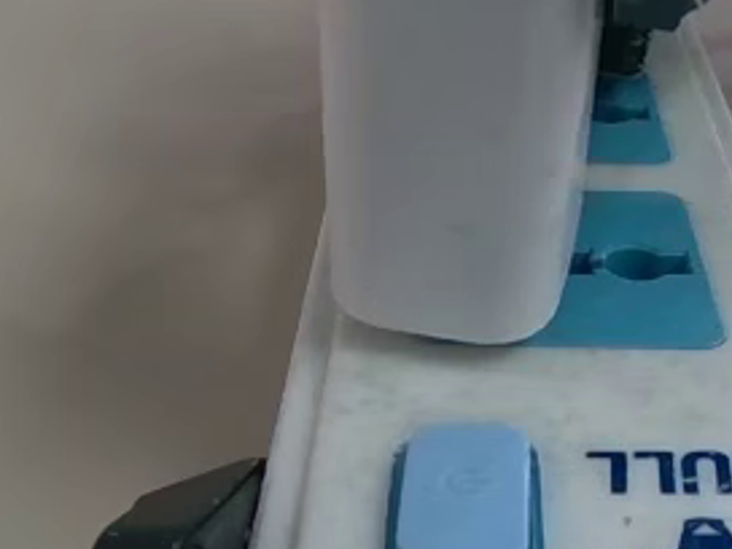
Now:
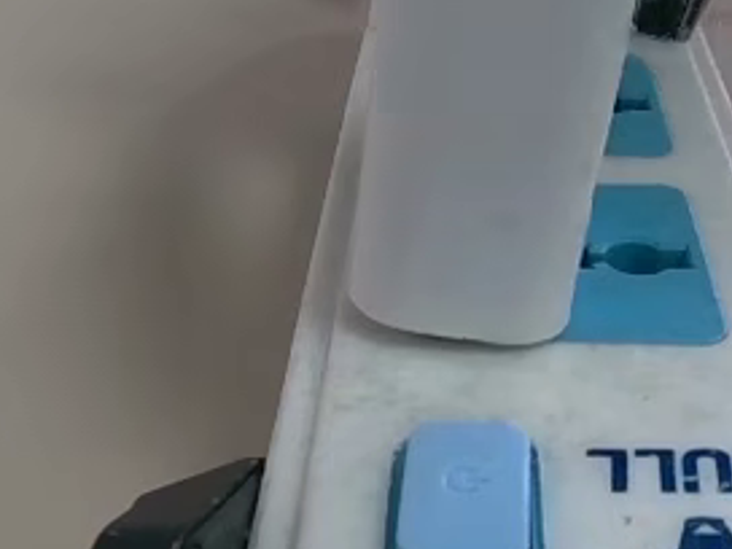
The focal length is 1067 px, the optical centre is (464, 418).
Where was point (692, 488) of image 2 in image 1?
[692, 489]
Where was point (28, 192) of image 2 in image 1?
[13, 191]
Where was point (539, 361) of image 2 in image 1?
[539, 366]
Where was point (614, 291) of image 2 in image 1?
[613, 297]
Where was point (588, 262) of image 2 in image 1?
[585, 268]
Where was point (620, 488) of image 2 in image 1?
[619, 489]
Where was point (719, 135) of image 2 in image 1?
[711, 151]
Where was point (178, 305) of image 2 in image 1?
[168, 307]
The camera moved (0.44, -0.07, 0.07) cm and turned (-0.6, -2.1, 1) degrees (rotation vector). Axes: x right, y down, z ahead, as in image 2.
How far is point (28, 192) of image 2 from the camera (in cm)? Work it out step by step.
Same point in image 1: (13, 191)
Lens distortion: small
With the camera's turn undone = (13, 191) rotated by (0.6, 2.1, -1) degrees = (54, 190)
Disparity in x = 54 - 28 = 26 px
Pixels from centre = 54 - 464 = -410 px
Depth = (focal length × move right - pixels from centre × move ahead) / disparity = (1067 × 0.44 - (-410) × 0.07) / 26 = (469.48 - (-28.7)) / 26 = 498.18 / 26 = 19.2 cm
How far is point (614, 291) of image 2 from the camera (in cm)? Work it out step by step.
Same point in image 1: (613, 297)
Lens distortion: small
With the camera's turn undone = (613, 297) rotated by (0.6, 2.1, -1) degrees = (651, 282)
Disparity in x = 651 - 614 = 37 px
Pixels from centre = 651 - 464 = 187 px
Depth = (focal length × move right - pixels from centre × move ahead) / disparity = (1067 × 0.44 - 187 × 0.07) / 37 = (469.48 - 13.09) / 37 = 456.39 / 37 = 12.3 cm
